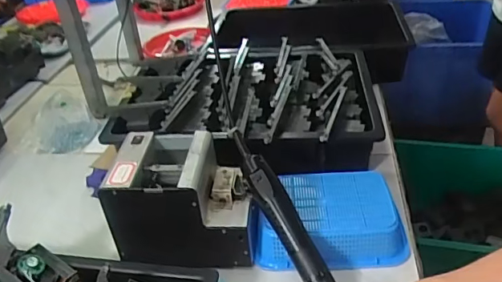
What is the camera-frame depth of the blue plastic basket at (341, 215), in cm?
64.2
